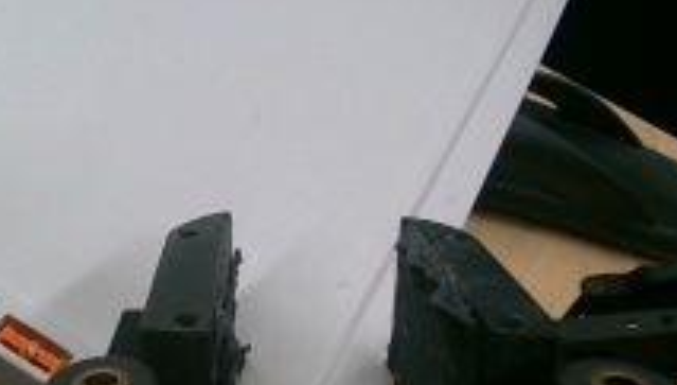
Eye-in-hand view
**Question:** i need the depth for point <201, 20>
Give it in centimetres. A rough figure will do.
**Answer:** 18 cm

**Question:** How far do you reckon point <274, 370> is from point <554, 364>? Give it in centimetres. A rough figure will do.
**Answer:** 4 cm

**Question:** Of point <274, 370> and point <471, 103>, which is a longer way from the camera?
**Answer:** Point <471, 103>

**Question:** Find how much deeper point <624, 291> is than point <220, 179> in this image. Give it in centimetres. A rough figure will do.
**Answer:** 11 cm

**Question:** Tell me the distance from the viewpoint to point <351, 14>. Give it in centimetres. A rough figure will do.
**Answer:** 20 cm

